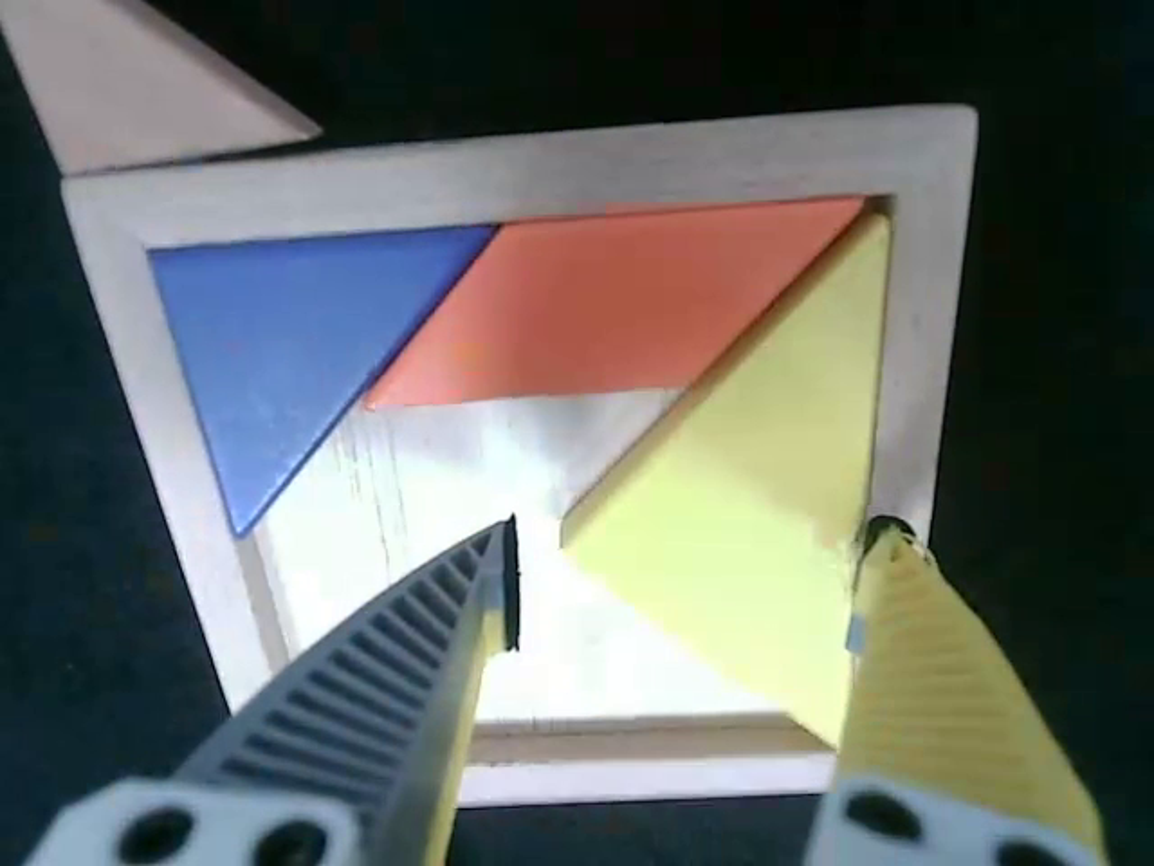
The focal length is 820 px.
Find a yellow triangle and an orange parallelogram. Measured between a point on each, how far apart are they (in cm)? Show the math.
Yellow triangle: at (758, 488), depth: about 12.9 cm
Orange parallelogram: at (631, 305), depth: about 11.6 cm
Offset across the image: about 3.4 cm
Depth offset = 12.9 - 11.6 = 1.3 cm
Total distance = sqrt(offset across the image^2 + depth offset^2) = sqrt(3.4^2 + 1.3^2) = 3.6 cm
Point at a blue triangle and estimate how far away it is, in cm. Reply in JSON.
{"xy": [287, 341], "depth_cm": 11.7}
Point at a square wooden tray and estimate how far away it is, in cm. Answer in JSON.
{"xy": [522, 172], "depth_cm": 10.3}
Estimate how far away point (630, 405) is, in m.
0.126
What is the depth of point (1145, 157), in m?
0.112
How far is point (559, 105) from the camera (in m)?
0.108
